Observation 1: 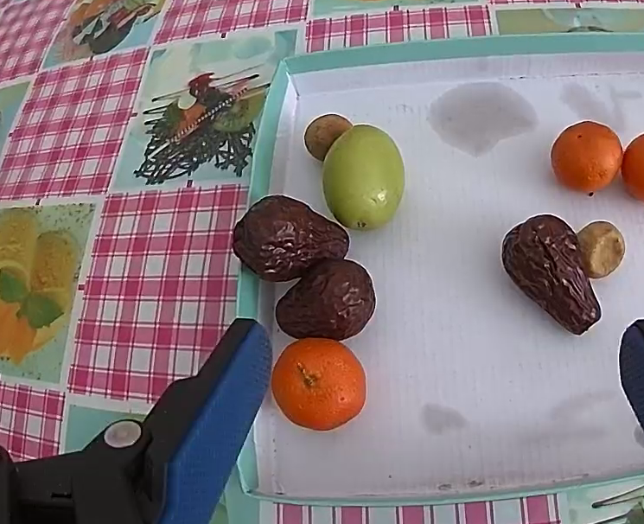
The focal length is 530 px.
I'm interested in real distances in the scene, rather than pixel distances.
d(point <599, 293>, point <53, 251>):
30.8cm
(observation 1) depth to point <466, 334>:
22.7cm
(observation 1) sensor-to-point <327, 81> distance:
29.6cm
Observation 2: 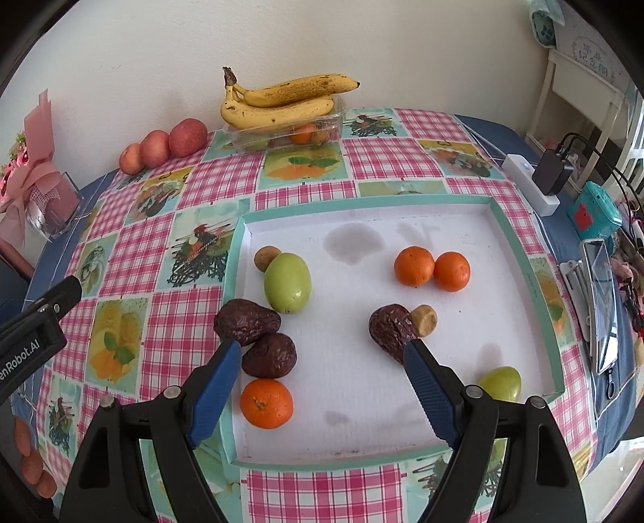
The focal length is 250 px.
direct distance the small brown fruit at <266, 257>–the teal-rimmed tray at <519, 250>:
25.5cm
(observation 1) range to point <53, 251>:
30.5cm
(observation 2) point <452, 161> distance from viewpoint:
29.2cm
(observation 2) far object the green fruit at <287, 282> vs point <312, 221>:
point <312, 221>
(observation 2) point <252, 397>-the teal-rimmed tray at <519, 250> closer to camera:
point <252, 397>
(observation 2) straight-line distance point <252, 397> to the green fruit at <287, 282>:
8.9cm
